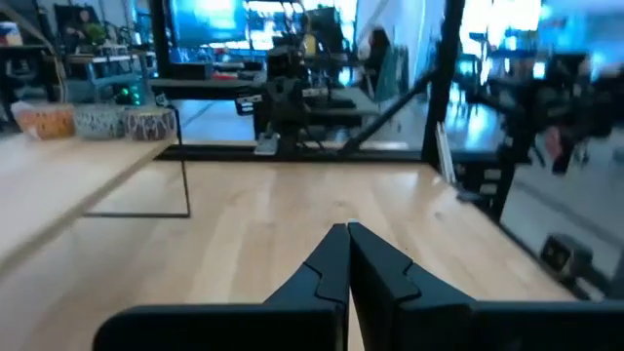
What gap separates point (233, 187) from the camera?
0.647m

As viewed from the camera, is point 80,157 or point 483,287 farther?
point 483,287

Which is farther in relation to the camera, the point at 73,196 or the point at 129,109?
the point at 129,109

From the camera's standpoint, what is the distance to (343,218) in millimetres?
550

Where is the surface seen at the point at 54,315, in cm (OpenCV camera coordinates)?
(-27.9, 14.6, 33.4)

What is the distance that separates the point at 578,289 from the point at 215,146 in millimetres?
774

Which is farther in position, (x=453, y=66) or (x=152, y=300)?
(x=453, y=66)

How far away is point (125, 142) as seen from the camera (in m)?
0.412

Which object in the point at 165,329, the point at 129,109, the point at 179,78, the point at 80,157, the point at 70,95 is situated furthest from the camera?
the point at 70,95

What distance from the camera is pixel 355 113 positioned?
3.629 feet

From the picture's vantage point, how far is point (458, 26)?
0.701 m

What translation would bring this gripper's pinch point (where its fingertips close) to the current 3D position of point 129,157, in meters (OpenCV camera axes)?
(-0.225, -0.044, 0.253)

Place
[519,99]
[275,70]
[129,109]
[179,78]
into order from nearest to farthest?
1. [129,109]
2. [275,70]
3. [519,99]
4. [179,78]

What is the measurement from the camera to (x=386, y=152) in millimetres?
853

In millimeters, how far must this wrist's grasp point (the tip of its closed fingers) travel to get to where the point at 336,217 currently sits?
447

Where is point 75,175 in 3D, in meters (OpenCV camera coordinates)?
(-0.237, -0.004, 0.310)

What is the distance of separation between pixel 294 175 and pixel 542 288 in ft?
1.603

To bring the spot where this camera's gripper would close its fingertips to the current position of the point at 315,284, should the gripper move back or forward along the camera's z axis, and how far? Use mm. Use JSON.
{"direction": "back", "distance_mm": 45}

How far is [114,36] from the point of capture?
4.529 metres

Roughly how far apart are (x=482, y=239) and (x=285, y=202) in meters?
0.342

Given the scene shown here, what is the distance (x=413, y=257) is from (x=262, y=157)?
469mm

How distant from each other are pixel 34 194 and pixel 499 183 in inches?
37.15

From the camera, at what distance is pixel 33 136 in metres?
0.407

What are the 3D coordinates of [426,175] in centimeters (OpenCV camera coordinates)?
(26.7, -1.0, 75.2)

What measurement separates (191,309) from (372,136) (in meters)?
0.853

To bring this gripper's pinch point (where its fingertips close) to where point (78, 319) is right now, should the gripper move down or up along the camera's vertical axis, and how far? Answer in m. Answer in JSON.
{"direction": "down", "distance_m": 0.130}

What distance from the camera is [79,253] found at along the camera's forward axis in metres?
0.431
